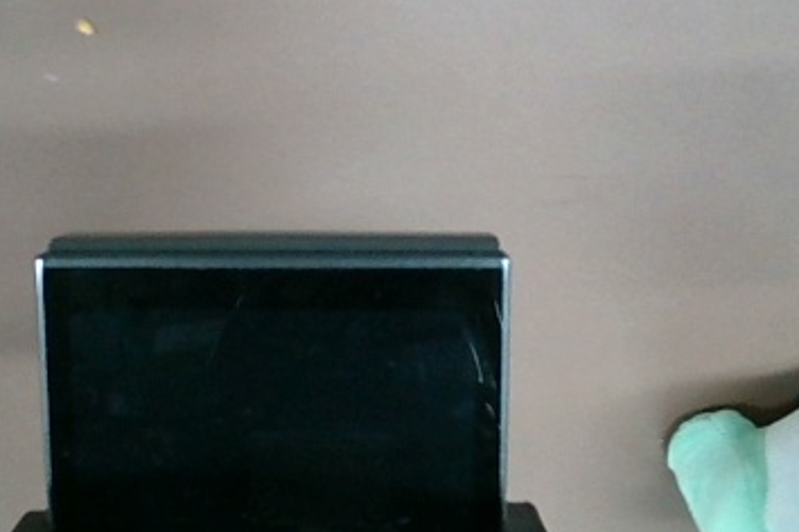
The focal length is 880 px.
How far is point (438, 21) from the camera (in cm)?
32.0
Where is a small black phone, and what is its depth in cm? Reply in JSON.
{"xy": [278, 406], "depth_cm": 13.2}
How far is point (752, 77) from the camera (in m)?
0.33
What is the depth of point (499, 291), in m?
0.13
